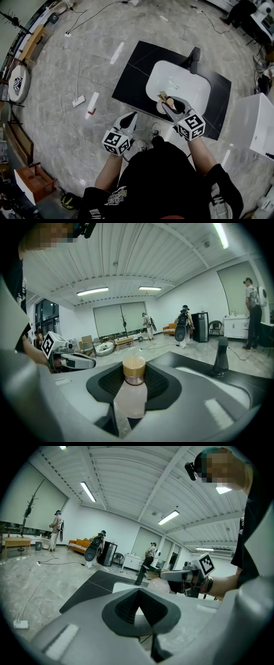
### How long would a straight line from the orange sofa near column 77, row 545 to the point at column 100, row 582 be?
3.51 m

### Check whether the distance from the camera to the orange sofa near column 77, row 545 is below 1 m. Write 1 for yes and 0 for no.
0

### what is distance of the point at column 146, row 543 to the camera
3.79 m

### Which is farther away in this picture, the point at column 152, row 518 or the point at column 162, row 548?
the point at column 162, row 548

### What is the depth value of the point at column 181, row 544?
3.93 m

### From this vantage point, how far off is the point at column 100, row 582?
0.39 m

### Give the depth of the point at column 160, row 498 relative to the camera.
1.54 m

